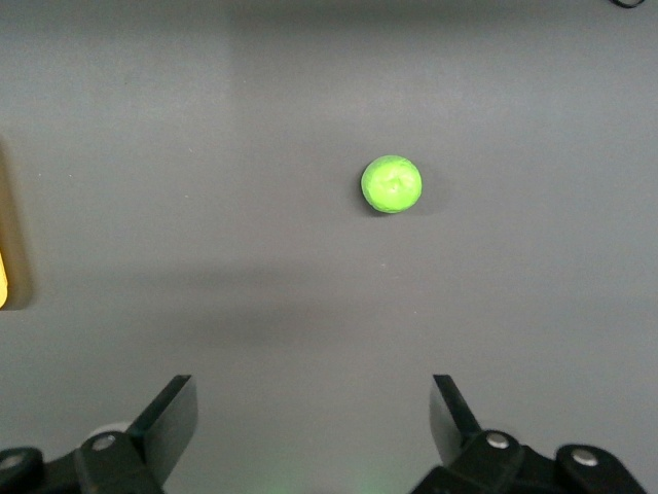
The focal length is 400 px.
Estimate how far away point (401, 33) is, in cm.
49.5
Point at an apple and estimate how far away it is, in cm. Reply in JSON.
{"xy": [391, 184], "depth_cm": 47.5}
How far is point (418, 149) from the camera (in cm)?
52.4
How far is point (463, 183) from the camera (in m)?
0.532
